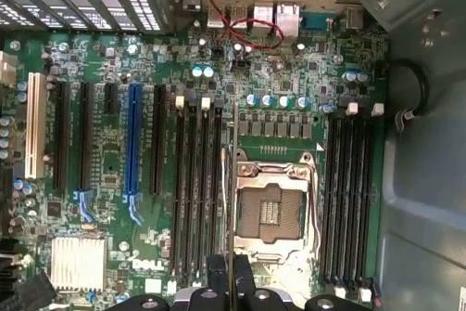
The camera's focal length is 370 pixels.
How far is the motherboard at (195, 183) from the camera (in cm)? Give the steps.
Actual span ≈ 30.8 cm
Endpoints: (11, 189), (380, 178)
Span in the image = √((380 - 11)² + (189 - 178)²) = 369 px
Distance = focal length · actual span / span in the image = 370 · 30.8 / 369 = 30.9 cm
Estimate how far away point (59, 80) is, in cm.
30.5
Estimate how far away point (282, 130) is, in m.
0.294
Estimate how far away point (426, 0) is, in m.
0.196
